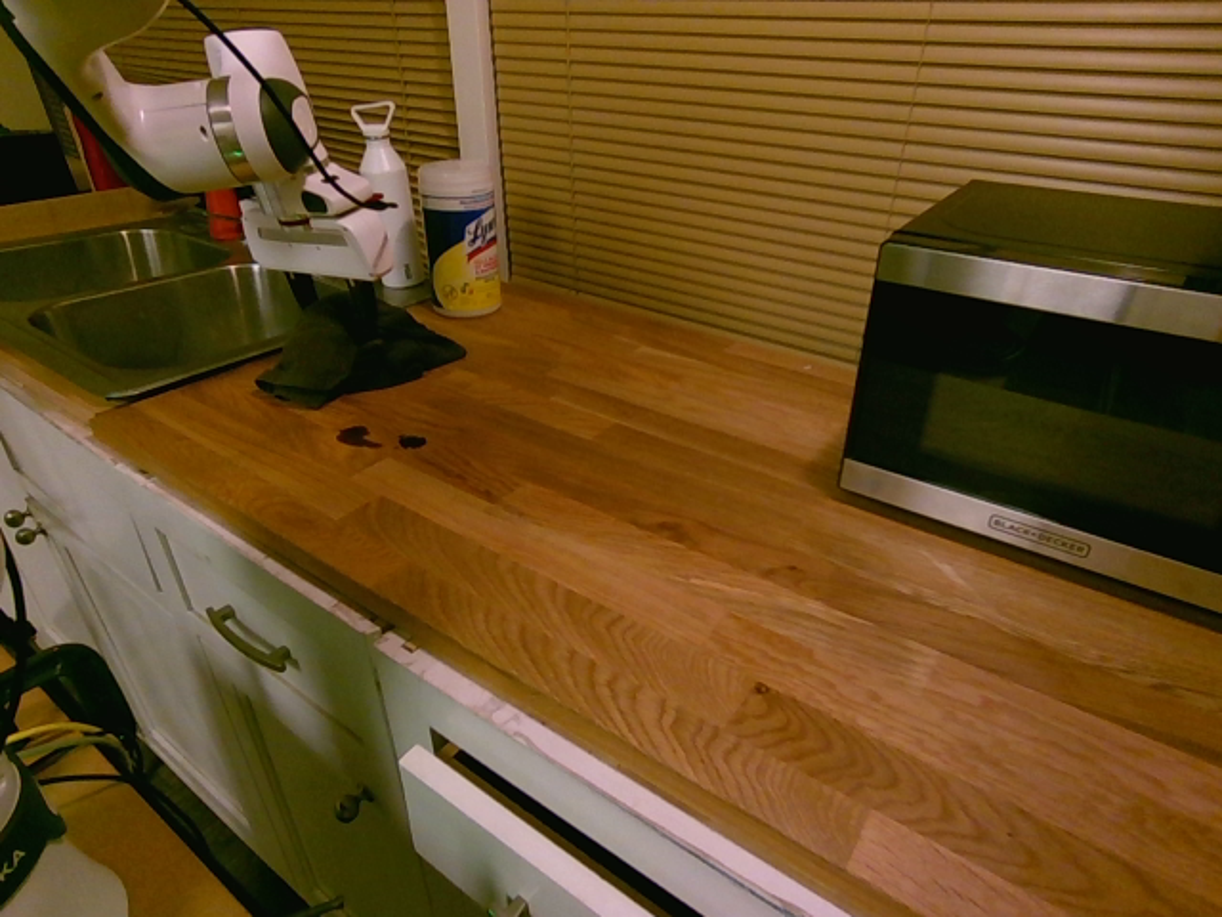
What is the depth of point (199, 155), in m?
0.69
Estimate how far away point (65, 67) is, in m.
0.56
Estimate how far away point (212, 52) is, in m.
0.73
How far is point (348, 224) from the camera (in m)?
0.80
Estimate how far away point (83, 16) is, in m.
0.50
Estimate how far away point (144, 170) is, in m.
0.69
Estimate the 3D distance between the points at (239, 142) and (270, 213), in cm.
13.9
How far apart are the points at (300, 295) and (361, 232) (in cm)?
16.7
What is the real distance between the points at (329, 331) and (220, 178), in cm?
27.7
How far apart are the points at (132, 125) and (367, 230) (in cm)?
22.5
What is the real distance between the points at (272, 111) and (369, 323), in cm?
27.0
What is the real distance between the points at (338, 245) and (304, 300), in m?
0.13
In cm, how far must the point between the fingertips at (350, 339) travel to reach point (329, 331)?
3.9
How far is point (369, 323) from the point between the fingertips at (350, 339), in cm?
6.0
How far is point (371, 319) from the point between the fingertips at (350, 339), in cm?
6.2
